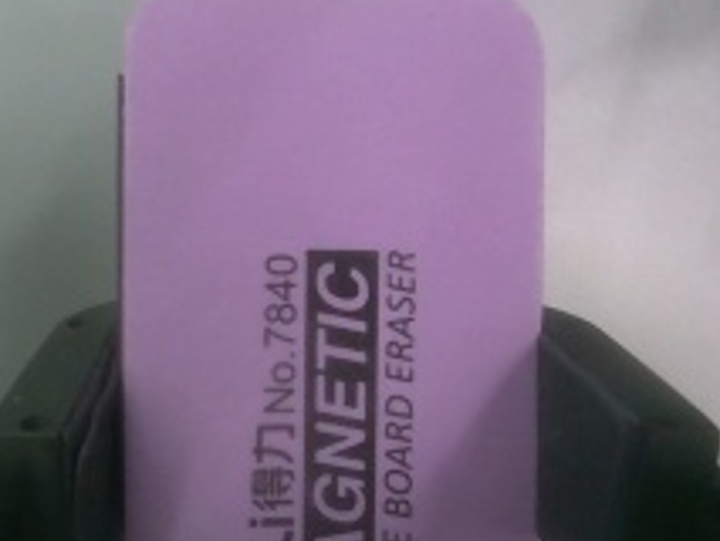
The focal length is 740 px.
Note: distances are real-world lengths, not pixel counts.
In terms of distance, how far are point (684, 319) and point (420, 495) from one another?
0.196 m

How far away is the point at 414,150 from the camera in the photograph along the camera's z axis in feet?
0.286

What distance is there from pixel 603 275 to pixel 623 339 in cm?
2.4

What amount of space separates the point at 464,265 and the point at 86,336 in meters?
0.046

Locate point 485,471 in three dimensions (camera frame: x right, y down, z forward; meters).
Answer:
(0.014, 0.024, 0.087)

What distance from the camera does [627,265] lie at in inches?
10.46

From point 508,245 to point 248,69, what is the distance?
3.6cm

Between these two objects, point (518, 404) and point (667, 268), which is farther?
point (667, 268)

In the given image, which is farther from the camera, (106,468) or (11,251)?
(11,251)

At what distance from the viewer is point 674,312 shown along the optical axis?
0.256 metres

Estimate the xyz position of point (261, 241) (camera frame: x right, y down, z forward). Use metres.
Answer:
(-0.011, -0.003, 0.083)

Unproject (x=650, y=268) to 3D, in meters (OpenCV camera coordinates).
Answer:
(0.096, 0.000, 0.265)

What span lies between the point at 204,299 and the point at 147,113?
0.071 ft

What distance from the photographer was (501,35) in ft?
0.295

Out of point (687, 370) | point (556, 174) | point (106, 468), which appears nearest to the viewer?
point (106, 468)

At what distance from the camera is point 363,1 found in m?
0.086

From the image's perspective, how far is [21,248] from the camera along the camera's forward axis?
0.258 meters

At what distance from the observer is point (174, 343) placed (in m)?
0.080

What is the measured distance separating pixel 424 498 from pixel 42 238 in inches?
8.62

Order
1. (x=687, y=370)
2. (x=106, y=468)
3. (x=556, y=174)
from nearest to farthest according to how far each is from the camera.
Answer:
1. (x=106, y=468)
2. (x=687, y=370)
3. (x=556, y=174)

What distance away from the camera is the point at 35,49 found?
12.20 inches

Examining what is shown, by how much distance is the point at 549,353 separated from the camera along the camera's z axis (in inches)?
3.46

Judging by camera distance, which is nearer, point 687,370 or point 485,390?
point 485,390
